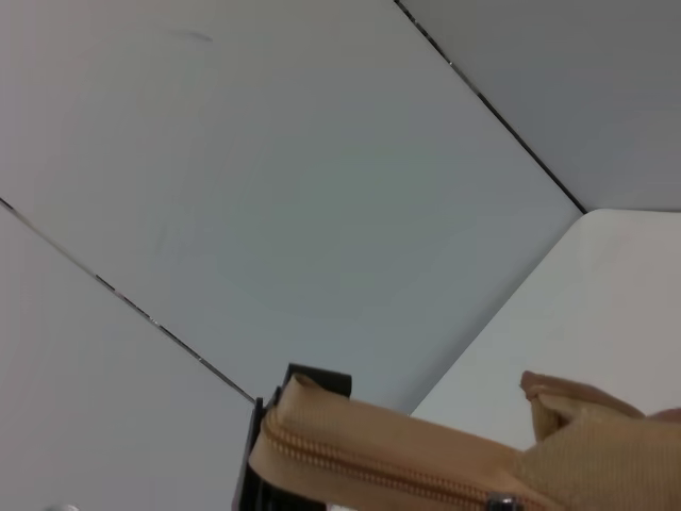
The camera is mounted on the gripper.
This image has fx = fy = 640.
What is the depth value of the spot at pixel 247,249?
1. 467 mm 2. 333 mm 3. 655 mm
3.
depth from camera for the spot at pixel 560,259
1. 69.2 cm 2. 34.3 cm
1.
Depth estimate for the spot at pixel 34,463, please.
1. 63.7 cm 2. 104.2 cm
1.
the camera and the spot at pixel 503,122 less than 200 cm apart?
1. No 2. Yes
2.
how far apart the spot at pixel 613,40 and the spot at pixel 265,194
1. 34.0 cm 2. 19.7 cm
1.
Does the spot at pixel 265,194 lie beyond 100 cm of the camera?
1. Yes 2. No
2.
